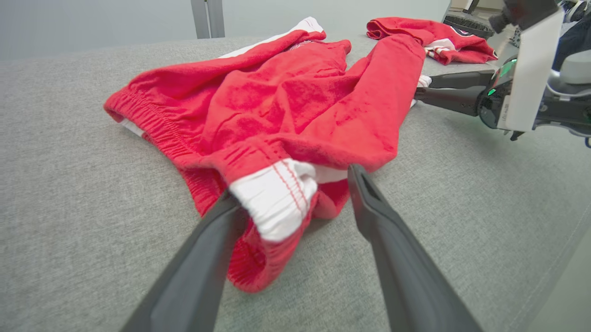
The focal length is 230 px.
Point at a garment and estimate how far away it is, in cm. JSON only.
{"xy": [452, 45], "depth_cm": 38.7}
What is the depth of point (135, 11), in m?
0.512
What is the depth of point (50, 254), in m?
0.109
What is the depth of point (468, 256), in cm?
14.9
